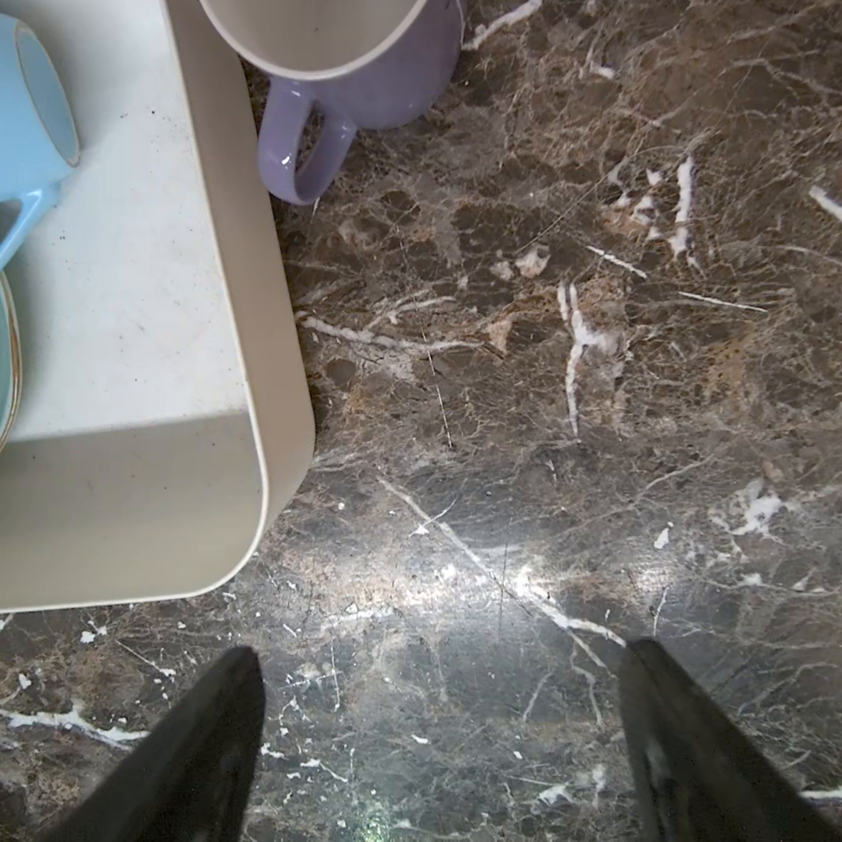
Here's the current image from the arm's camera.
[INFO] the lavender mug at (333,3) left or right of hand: Left
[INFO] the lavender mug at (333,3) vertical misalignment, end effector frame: Up 12.5 centimetres
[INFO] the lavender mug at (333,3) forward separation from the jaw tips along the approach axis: 22.6 centimetres
